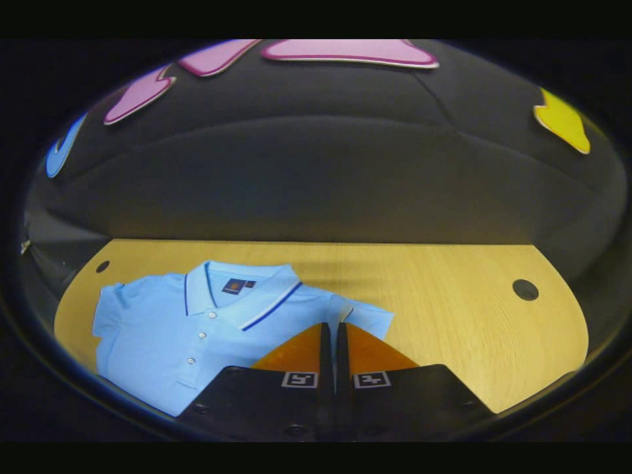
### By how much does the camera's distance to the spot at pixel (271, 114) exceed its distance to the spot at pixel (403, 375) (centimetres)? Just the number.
11

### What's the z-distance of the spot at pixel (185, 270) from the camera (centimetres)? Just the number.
32

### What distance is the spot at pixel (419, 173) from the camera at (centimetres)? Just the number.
22

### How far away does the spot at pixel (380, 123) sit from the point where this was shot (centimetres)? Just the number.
17

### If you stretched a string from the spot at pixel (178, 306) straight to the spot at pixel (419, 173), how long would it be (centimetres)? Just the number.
41

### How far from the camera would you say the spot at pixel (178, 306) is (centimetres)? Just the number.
23

